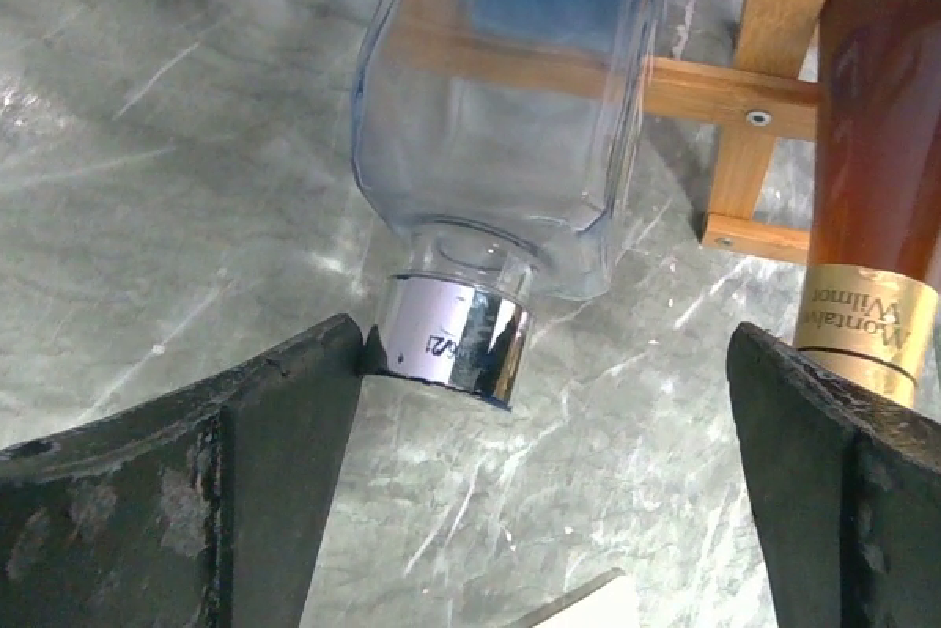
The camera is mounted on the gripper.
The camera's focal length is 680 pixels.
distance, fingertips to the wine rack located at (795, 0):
11 cm
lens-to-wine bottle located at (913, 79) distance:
15 cm
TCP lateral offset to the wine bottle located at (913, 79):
8 cm right
